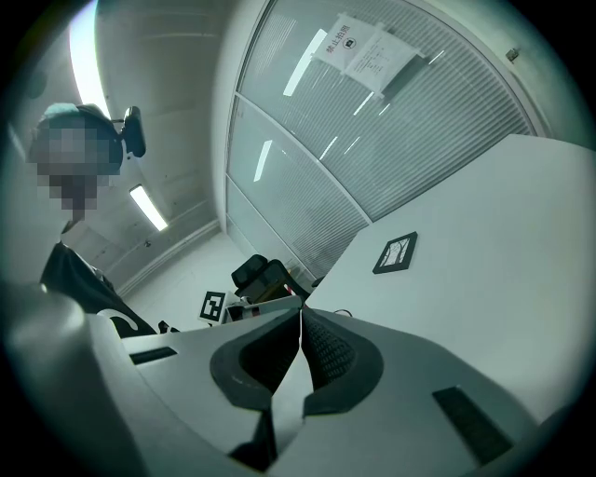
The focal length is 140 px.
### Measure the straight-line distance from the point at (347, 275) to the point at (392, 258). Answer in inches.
approximately 8.2 in

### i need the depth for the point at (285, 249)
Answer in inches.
approximately 72.5 in

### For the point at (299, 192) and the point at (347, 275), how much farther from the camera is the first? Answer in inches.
approximately 24.7 in

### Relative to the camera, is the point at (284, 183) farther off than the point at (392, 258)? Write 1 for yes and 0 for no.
1

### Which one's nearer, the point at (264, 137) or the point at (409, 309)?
the point at (409, 309)

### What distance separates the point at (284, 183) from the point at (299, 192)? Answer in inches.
approximately 7.0 in

